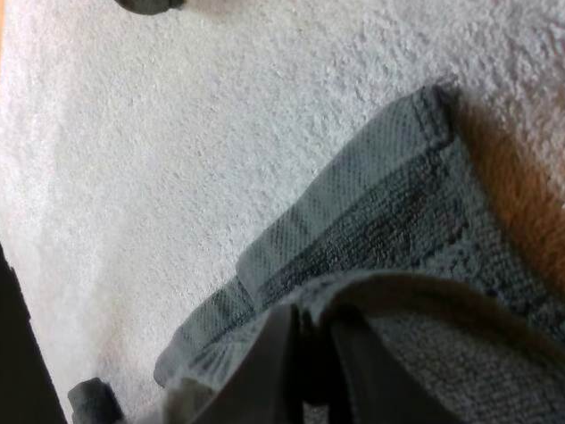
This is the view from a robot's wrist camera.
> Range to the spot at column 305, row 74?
19.4 centimetres.
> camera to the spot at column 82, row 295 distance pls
47.7 centimetres.
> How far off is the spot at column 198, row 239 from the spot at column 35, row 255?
36.5 centimetres.
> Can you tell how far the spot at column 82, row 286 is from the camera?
47.1 centimetres.
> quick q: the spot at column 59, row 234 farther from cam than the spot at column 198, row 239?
Yes.
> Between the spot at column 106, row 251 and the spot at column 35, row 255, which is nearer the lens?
The spot at column 106, row 251.
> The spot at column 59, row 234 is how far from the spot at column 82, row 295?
6.0 centimetres.
